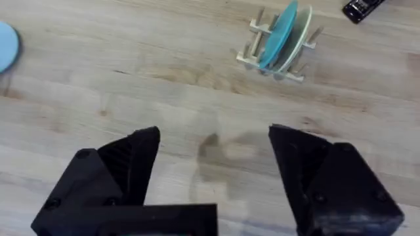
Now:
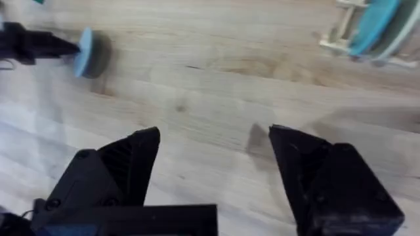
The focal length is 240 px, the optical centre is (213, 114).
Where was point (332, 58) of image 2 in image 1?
[245, 71]
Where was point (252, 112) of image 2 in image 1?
[179, 116]
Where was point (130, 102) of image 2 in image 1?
[44, 106]
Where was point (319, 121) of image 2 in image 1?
[237, 123]
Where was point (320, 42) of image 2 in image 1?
[237, 57]
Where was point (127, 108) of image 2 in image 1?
[39, 112]
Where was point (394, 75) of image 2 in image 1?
[289, 86]
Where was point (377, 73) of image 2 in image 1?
[278, 85]
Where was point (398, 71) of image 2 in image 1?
[292, 84]
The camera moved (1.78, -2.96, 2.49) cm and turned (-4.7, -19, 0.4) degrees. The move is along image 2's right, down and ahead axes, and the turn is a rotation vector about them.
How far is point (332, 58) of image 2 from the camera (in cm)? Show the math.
Match in image 1: (245, 71)
Lens distortion: small
Corrected for the turn = (245, 71) rotated by (4.7, 19, -0.4) degrees = (334, 44)
Shift in y = 44 - 58 = -14 px
Pixels from centre = 44 - 114 = -70 px
Depth = (focal length × move down - pixels from centre × move ahead) / shift = (240 × (-2.96) - (-70) × 2.49) / (-14) = (-710.4 - (-174.3)) / (-14) = -536.1 / (-14) = 38.3 cm
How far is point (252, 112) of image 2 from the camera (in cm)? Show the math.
Match in image 1: (179, 116)
Lens distortion: small
Corrected for the turn = (179, 116) rotated by (4.7, 19, -0.4) degrees = (259, 96)
Shift in y = 96 - 112 = -16 px
Pixels from centre = 96 - 114 = -18 px
Depth = (focal length × move down - pixels from centre × move ahead) / shift = (240 × (-2.96) - (-18) × 2.49) / (-16) = (-710.4 - (-44.82)) / (-16) = -665.58 / (-16) = 41.6 cm
